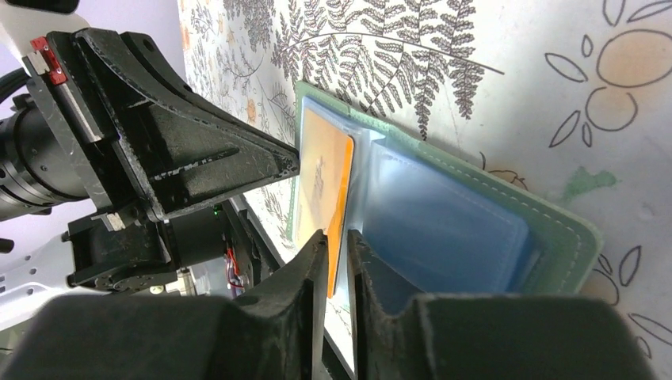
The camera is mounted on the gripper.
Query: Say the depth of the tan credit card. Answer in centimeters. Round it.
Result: 16
